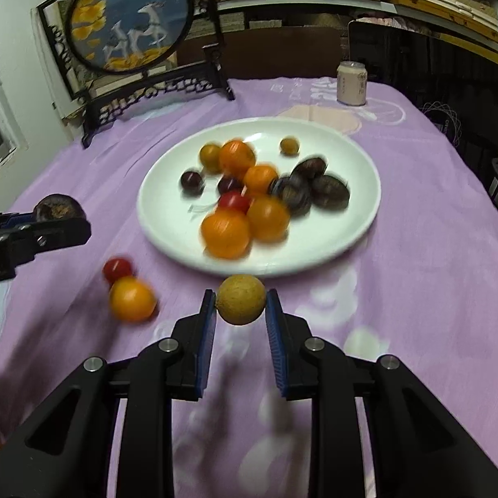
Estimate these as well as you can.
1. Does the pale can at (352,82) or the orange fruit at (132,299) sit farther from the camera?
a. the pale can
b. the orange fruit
a
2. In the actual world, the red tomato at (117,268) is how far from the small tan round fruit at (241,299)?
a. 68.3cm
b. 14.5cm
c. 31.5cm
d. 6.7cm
b
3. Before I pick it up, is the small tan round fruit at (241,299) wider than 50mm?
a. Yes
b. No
b
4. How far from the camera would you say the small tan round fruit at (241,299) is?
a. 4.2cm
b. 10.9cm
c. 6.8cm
b
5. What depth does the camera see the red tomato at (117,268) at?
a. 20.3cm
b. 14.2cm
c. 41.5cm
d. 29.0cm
a
